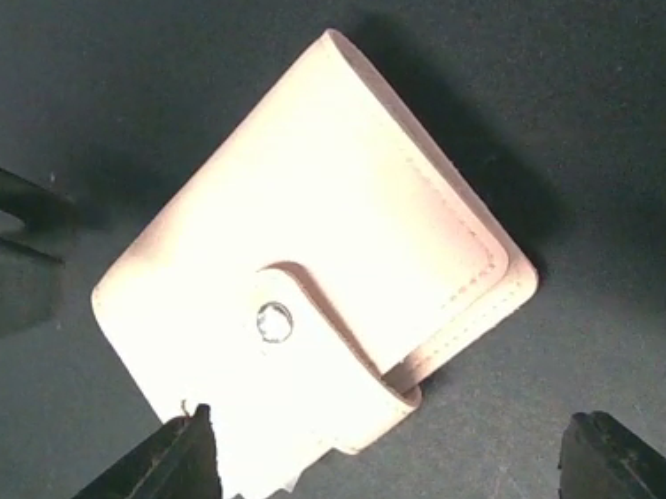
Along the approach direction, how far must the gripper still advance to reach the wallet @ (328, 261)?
6.5 cm

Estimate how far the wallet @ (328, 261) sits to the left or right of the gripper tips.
left by 1.3 cm

